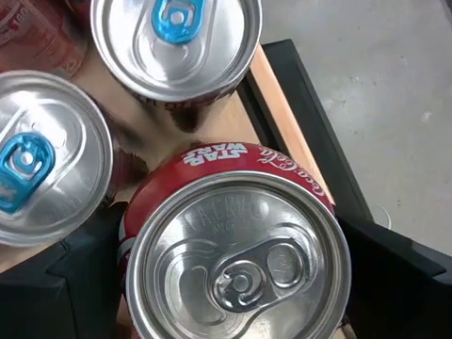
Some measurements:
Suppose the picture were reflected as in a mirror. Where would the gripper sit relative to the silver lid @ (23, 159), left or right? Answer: Left
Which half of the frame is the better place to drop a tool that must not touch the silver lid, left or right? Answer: Right
